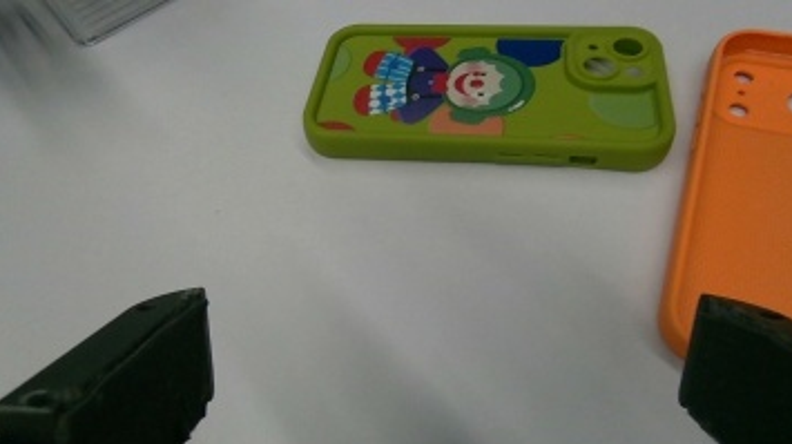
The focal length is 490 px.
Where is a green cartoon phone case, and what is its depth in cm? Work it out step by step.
Pixel: (458, 94)
Endpoints: (311, 94), (670, 98)
Size in the image = sqrt((670 - 311)^2 + (98 - 94)^2) = 359 px
Real size: about 14.9 cm
Distance = focal length * real size / size in the image = 490 * 14.9 / 359 = 20.3 cm
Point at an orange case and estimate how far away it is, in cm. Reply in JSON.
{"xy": [770, 251], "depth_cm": 16.7}
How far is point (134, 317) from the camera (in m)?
0.076
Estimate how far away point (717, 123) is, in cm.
19.6
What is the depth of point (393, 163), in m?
0.208
